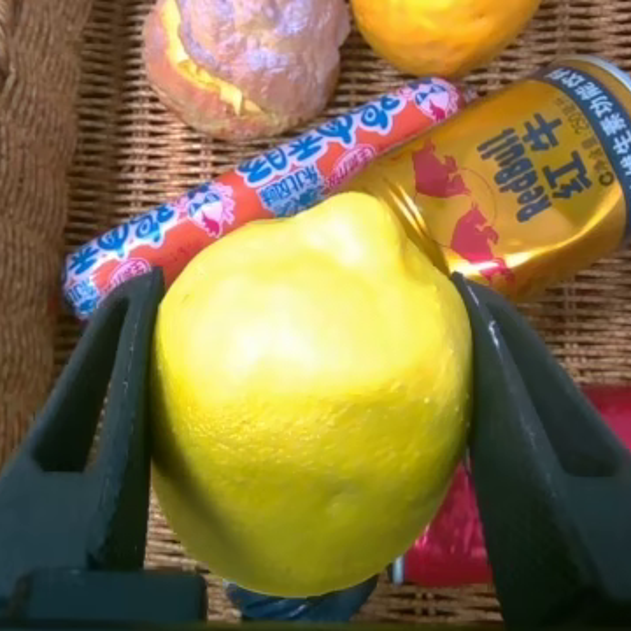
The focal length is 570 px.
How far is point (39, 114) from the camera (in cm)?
21.2
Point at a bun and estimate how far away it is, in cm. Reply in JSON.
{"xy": [242, 63], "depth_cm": 20.0}
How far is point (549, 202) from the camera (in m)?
0.162
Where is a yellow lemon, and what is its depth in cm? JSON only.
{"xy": [307, 395], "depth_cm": 9.5}
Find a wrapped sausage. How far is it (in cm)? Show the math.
Location: (265, 184)
Opposite edges: (63, 294), (460, 92)
Apparent size = √((460 - 63)² + (294 - 92)²) = 445 px
True size ≈ 16.4 cm
Distance from the camera = focal length × true size / apparent size = 570 × 16.4 / 445 = 21.0 cm
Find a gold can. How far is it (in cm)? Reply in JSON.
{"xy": [545, 176], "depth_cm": 16.2}
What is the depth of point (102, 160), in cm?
24.5
